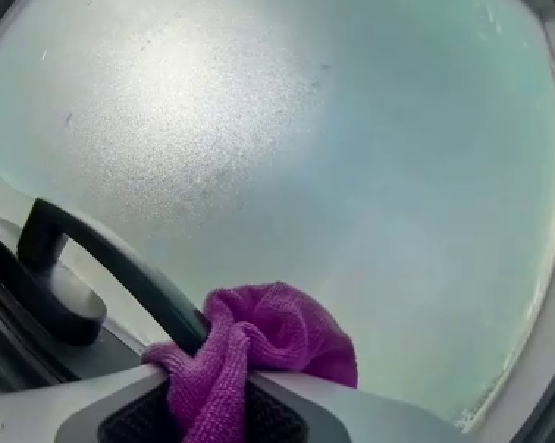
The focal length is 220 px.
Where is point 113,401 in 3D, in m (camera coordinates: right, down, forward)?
(-0.046, 0.054, 0.041)

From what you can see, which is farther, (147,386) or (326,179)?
(326,179)

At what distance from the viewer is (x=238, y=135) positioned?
0.416 meters

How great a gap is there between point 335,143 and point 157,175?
0.348 m

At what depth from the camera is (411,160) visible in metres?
0.452

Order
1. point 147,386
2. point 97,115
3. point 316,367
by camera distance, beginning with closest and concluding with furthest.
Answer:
point 147,386
point 316,367
point 97,115

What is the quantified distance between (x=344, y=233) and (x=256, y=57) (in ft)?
1.340

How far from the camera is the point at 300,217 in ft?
1.349

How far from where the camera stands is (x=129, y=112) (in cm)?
39.9

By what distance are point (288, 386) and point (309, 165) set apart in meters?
0.395

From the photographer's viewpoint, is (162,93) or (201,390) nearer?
(201,390)

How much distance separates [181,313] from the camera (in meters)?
0.084

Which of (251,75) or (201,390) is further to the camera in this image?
(251,75)

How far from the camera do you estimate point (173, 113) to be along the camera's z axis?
16.09 inches

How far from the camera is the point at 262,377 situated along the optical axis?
7.2 centimetres

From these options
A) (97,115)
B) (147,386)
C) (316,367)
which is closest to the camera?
(147,386)

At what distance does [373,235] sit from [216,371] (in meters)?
0.411

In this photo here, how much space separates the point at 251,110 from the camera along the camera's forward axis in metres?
0.425

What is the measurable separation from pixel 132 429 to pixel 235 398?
3.7cm

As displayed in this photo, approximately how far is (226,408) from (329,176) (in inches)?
16.16

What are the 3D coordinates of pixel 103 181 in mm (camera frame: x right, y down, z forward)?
(-358, -99, 376)

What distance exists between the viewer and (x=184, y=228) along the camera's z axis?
15.17 inches

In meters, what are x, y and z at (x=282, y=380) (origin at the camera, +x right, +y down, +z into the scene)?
(0.005, 0.059, 0.072)
